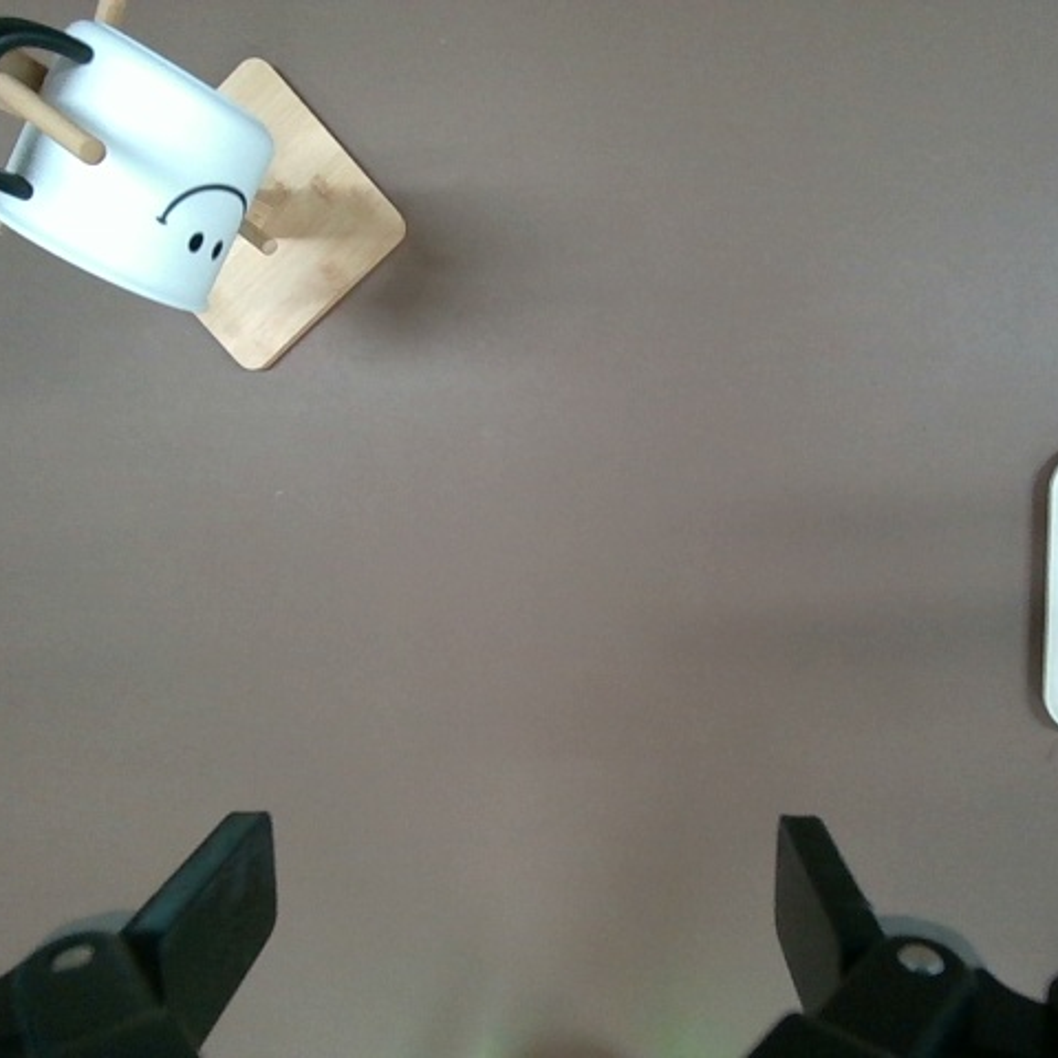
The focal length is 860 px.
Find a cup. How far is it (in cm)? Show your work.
Location: (148, 219)
Edge pixels: (45, 247), (145, 48)
Size in pixels = sqrt((145 - 45)^2 + (247 - 48)^2) = 223 px
Actual size: about 8.9 cm
Depth = focal length * actual size / size in pixels = 860 * 8.9 / 223 = 34.3 cm
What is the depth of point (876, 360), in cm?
62.2
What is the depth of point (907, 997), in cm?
9.8
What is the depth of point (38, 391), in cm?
64.6
